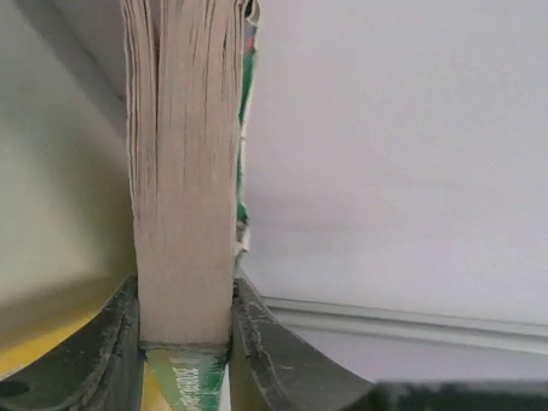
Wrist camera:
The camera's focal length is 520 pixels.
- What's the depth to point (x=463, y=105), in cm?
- 27 centimeters
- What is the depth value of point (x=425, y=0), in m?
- 0.21 meters
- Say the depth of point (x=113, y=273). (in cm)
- 25 centimeters
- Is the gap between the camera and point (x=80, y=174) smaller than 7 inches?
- no
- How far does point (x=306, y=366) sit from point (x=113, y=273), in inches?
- 7 inches
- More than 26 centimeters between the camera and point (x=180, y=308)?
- no
